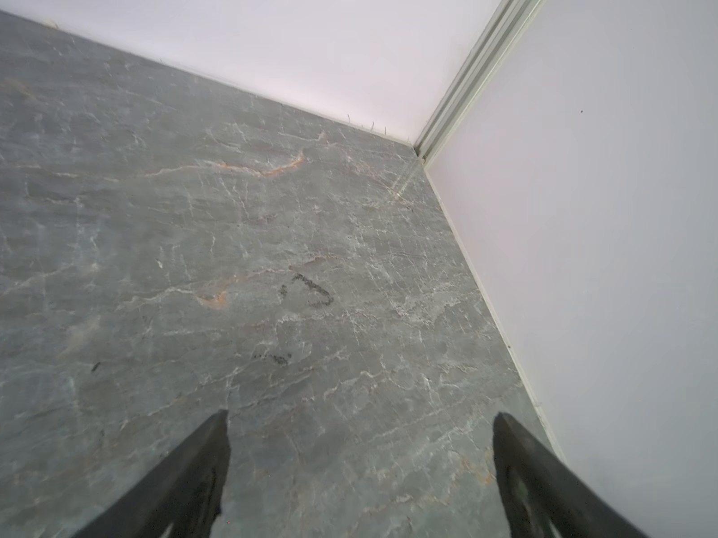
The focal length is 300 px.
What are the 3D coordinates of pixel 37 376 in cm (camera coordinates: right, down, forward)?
(-17.7, 5.5, 16.8)

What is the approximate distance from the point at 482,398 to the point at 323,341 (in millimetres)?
165

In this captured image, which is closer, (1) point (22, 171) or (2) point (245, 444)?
(2) point (245, 444)

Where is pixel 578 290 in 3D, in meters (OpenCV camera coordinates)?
(0.252, 0.022, 0.346)

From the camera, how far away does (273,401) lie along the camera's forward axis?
21.3 centimetres

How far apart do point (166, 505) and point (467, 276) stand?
1.230ft

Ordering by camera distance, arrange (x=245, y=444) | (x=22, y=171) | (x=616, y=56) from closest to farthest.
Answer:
(x=245, y=444) < (x=22, y=171) < (x=616, y=56)

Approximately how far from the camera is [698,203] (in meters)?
0.269

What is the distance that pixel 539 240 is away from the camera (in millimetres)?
389

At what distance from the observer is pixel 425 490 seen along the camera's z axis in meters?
0.226

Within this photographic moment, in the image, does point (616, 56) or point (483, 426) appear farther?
point (616, 56)

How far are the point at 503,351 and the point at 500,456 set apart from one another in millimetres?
281

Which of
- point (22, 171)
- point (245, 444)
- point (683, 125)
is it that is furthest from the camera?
point (683, 125)

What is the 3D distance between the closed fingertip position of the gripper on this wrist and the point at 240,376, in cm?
14.4

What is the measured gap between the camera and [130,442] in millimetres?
171

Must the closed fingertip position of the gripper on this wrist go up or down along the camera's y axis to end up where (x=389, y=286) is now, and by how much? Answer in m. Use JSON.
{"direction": "up", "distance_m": 0.031}

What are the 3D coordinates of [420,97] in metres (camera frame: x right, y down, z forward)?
(0.108, -0.280, 0.515)

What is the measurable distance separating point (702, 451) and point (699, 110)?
285mm

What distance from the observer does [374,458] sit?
0.222 meters

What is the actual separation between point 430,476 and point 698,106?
389mm

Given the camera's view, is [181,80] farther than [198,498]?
Yes

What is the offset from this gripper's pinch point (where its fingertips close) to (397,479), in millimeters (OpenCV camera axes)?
(29, 94, 126)

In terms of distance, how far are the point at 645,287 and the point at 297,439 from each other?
1.145 ft

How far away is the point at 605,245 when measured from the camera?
0.327m

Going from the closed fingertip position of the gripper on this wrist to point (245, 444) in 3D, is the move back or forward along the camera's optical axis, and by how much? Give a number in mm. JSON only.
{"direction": "forward", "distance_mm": 97}

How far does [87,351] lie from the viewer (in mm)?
183

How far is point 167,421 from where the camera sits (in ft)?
0.597
